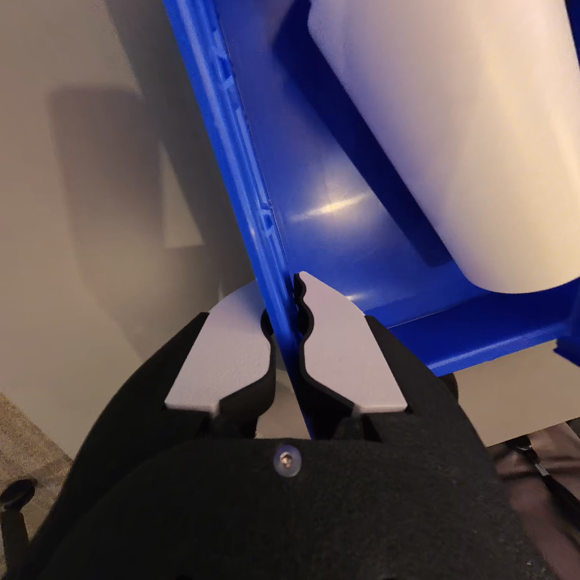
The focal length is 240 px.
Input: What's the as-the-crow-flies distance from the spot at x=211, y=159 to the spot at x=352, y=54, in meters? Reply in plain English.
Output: The estimated distance from the spot at x=352, y=54 to the spot at x=211, y=159 is 0.088 meters.
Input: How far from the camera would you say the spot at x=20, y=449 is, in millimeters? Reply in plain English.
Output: The distance between the lens and the spot at x=20, y=449 is 1090 millimeters.
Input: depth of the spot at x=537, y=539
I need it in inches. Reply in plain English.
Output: The z-distance from the camera to the spot at x=537, y=539 is 12.6 inches.
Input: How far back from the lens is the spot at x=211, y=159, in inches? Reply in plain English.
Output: The spot at x=211, y=159 has a depth from the camera of 5.8 inches.
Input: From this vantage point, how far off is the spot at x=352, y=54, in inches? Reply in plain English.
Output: The z-distance from the camera to the spot at x=352, y=54 is 4.0 inches.
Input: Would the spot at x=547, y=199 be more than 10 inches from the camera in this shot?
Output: nope
